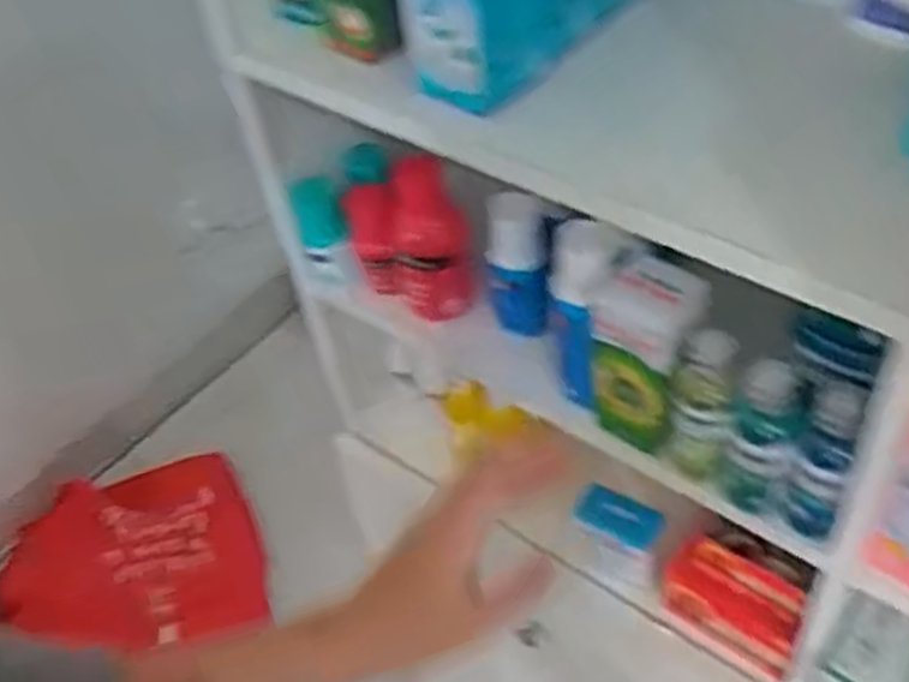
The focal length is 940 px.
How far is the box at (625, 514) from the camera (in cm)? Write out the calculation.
Opposite edges: (579, 499), (658, 538)
True span ≈ 7.4 cm
Span in pixels = sqrt((658 - 579)^2 + (538 - 499)^2) = 88 px
Depth = focal length * true span / span in pixels = 940 * 7.4 / 88 = 79.0 cm
